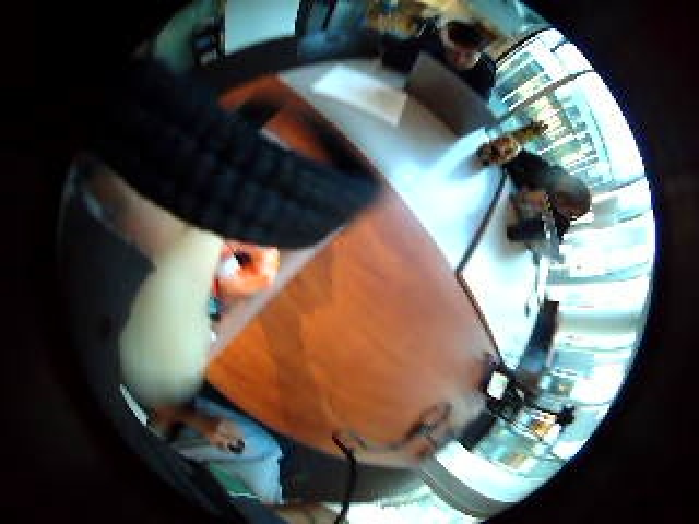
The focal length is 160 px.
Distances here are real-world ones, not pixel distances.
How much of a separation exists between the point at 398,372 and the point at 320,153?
1.745 feet

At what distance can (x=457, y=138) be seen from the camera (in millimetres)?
487

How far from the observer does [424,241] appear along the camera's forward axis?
380mm

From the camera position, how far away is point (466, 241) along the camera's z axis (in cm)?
43.1

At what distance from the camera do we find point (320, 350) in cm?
28.7

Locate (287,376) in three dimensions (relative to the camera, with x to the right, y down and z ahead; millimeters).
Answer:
(-134, 248, 263)

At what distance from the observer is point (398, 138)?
0.39 metres

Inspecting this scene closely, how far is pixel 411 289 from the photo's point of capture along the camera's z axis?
1.169 ft

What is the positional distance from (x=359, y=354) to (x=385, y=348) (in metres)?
0.06

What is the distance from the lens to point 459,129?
0.46 metres

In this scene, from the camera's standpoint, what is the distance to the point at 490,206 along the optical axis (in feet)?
1.64

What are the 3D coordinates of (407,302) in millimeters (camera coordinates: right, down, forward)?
(117, 112, 350)

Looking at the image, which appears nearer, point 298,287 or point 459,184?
point 298,287

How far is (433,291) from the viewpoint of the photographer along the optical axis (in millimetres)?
376

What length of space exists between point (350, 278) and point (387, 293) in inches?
3.46

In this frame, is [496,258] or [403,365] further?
[496,258]

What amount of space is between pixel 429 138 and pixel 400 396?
756 mm

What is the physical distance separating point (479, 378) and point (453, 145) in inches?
35.15

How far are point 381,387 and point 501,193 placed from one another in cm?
81.1

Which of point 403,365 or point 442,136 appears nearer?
point 403,365

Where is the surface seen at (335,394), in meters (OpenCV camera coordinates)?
(-0.042, 0.309, 0.285)
